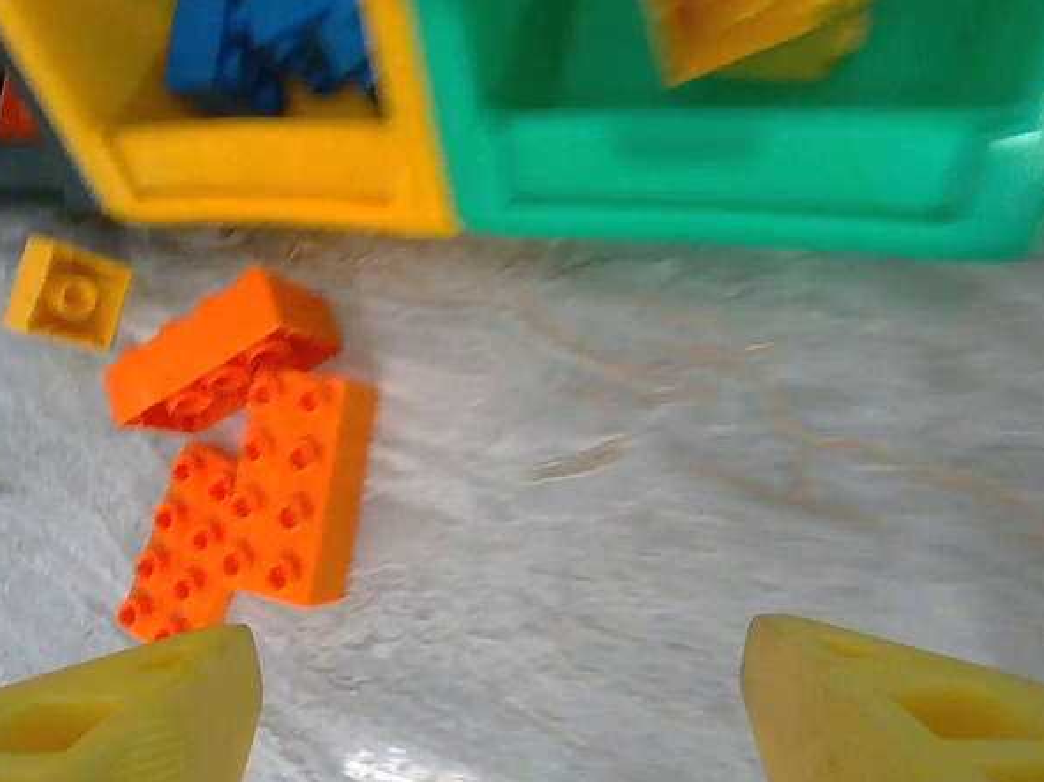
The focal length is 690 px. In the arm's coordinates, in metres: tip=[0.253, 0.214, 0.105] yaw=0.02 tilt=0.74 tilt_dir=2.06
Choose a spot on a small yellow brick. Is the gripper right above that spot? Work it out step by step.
Small yellow brick: at (68, 292)
Where the gripper would land: (635, 598)
Offset right in the image: about -0.183 m
Offset up in the image: about 0.102 m
Image right, in the arm's axes = (cos(yaw), sin(yaw)) = (cos(0.02), sin(0.02)) = (1.000, 0.020)
Image up, in the arm's axes = (-sin(yaw), cos(yaw)) = (-0.020, 1.000)
Move = offset right * image right + offset up * image up = -0.183 * (1.000, 0.020) + 0.102 * (-0.020, 1.000) = (-0.185, 0.098) m
New position = tip + move = (0.253, 0.214) + (-0.185, 0.098) = (0.068, 0.312) m
Distance to move = sqrt((-0.185)^2 + 0.098^2) = 0.209 m
Lined up (within 0.02 m)? 0.209 >= 0.02, so no
